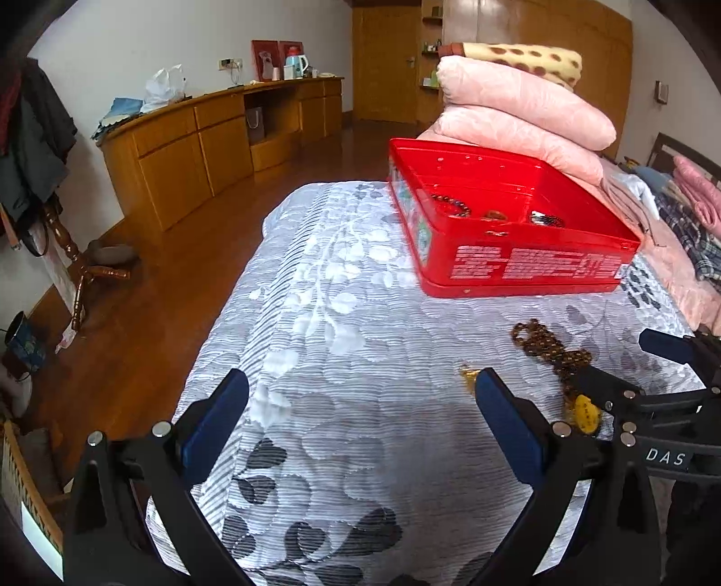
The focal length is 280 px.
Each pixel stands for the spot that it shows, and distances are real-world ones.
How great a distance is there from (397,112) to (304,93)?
1.962 meters

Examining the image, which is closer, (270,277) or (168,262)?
(270,277)

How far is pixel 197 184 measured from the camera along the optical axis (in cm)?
120.4

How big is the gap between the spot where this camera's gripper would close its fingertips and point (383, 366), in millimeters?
36

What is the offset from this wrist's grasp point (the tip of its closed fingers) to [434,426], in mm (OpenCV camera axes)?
(40, 36, 5)

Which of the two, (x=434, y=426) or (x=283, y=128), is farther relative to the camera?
(x=283, y=128)

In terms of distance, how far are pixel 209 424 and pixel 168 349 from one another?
2.925ft

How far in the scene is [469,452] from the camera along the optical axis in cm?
12.3

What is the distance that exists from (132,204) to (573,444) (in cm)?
168.6

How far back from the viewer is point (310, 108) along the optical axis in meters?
1.886

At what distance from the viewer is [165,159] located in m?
0.952

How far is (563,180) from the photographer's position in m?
0.286

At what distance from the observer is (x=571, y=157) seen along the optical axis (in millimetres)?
641

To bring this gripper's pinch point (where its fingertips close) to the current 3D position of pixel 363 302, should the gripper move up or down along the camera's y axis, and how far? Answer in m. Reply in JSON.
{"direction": "up", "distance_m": 0.030}

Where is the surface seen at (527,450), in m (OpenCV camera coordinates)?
(0.049, 0.046, 0.062)

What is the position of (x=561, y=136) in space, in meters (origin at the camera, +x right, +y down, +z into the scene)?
(0.664, -0.534, 0.630)

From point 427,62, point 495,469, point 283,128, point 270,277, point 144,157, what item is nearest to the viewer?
point 495,469

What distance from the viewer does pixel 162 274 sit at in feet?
3.219

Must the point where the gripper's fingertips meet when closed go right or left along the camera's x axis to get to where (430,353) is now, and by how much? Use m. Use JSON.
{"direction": "right", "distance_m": 0.043}

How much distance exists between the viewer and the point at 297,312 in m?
0.192

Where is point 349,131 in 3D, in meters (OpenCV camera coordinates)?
(-0.141, -1.796, 2.653)

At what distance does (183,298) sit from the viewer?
0.883 metres

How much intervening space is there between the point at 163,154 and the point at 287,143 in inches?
38.37

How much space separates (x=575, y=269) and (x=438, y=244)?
136 millimetres

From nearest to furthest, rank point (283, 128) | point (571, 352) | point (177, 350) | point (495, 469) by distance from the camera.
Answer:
point (495, 469) → point (571, 352) → point (177, 350) → point (283, 128)

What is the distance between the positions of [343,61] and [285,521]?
13.612ft

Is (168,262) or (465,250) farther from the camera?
(168,262)
